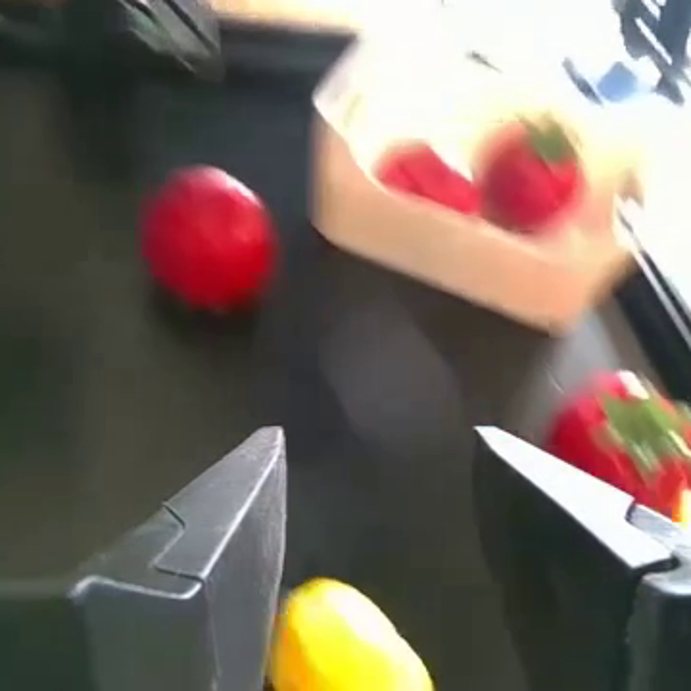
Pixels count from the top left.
the red tomato seen at column 210, row 237 width across:
7.4 cm
depth to the white basket:
43.3 cm
foreground pick, the yellow lemon seen at column 342, row 651 vs the red tomato seen at column 210, row 237:
the yellow lemon
